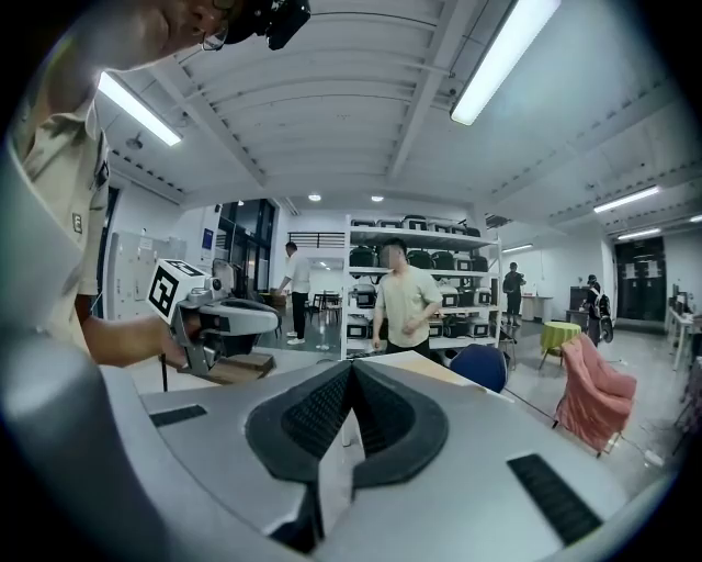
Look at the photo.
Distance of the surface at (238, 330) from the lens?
about 18.0 cm
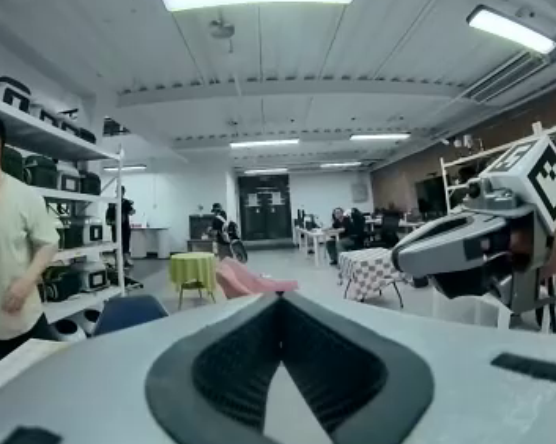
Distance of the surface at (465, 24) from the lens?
about 146.6 cm
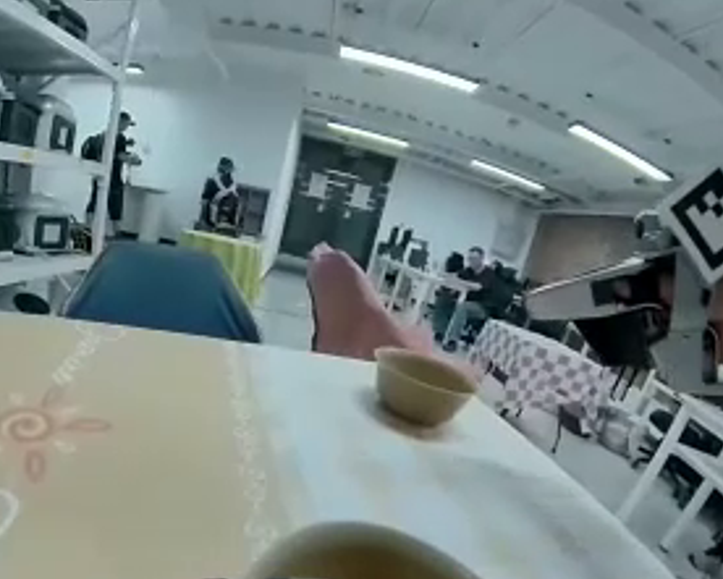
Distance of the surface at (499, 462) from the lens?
about 36.6 cm
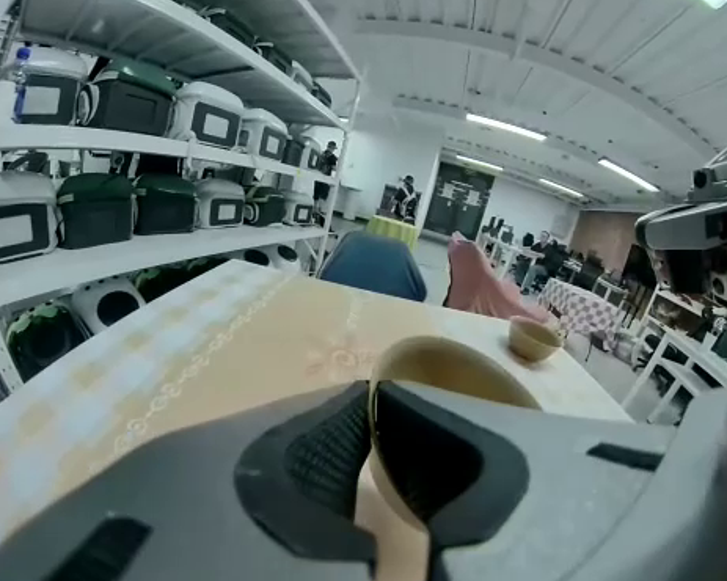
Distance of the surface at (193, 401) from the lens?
about 19.2 cm
